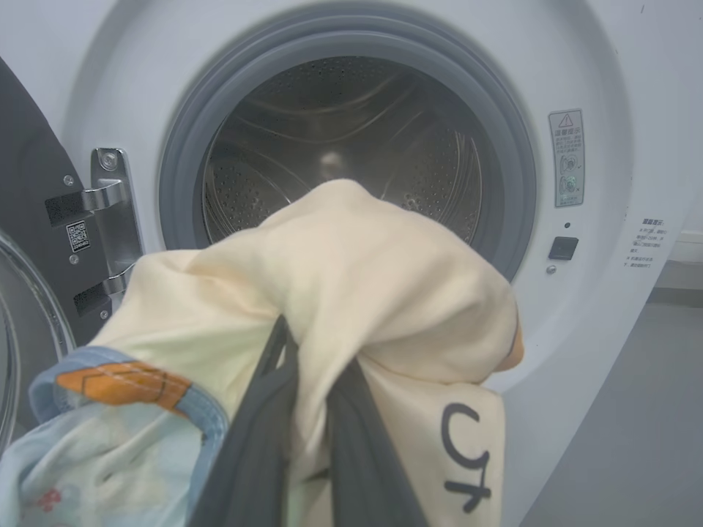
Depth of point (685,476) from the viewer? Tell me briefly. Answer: Depth: 26.2 inches.
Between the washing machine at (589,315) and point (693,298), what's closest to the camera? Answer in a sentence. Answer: The washing machine at (589,315) is closer to the camera.
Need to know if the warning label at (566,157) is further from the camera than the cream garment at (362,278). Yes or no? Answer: yes
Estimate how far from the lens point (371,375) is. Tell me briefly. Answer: 3.5 inches from the camera.
